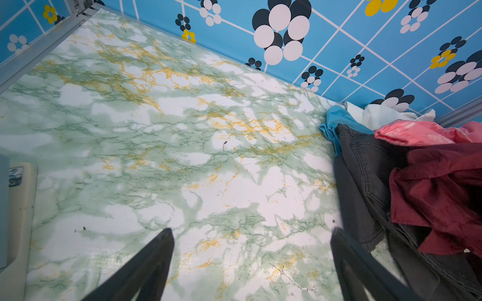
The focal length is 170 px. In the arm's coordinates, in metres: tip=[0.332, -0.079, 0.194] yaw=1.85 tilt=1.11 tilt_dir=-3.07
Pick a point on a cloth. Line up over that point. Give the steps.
Cloth: pixel (438, 198)
Spot straight below the gripper: (196, 256)
Gap right in the picture ≈ 0.389 m
Gap up in the picture ≈ 0.077 m
Picture right, in the arm's axes = (cos(yaw), sin(yaw)) = (cos(1.85), sin(1.85)) = (-0.276, 0.961)
Picture up, in the arm's axes = (-sin(yaw), cos(yaw)) = (-0.961, -0.276)
Move = gap right × picture right + gap up × picture up = 0.389 × (-0.276, 0.961) + 0.077 × (-0.961, -0.276) = (-0.181, 0.353) m
Target = tip + move = (0.332, -0.079) + (-0.181, 0.353) = (0.151, 0.274) m
Distance to move = √((-0.181)² + 0.353²) = 0.397 m
Lined up already (within 0.02 m)? 0.397 ≥ 0.02, so no
